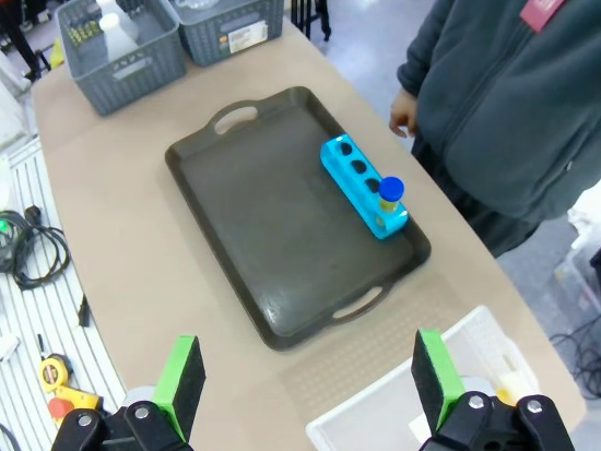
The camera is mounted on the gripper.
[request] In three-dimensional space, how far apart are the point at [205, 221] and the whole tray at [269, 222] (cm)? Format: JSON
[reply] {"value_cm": 10.0}
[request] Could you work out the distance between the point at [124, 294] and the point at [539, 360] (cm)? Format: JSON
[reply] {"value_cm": 67.0}
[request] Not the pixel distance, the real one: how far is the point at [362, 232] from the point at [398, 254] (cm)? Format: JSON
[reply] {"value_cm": 6.6}
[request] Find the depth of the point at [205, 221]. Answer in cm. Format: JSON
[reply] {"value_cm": 61.3}
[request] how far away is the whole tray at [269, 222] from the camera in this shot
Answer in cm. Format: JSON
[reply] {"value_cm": 61.8}
